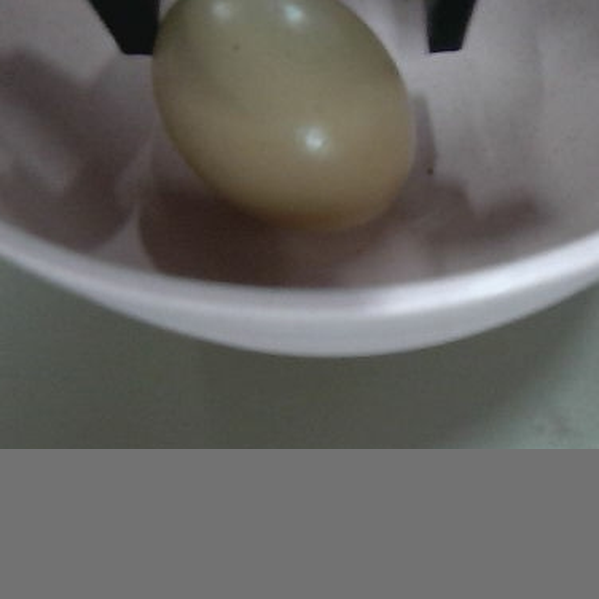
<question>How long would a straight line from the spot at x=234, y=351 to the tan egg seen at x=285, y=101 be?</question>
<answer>5.2 cm.</answer>
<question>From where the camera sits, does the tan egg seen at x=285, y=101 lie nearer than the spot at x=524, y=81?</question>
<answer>Yes.</answer>
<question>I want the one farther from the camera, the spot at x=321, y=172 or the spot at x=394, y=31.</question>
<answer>The spot at x=394, y=31.</answer>
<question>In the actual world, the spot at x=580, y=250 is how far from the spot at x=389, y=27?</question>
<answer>11.3 cm.</answer>
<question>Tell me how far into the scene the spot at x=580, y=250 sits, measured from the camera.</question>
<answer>7.2 cm.</answer>
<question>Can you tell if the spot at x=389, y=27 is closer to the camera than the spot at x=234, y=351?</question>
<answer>No.</answer>
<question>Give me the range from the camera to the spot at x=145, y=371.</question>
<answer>14.8 cm.</answer>
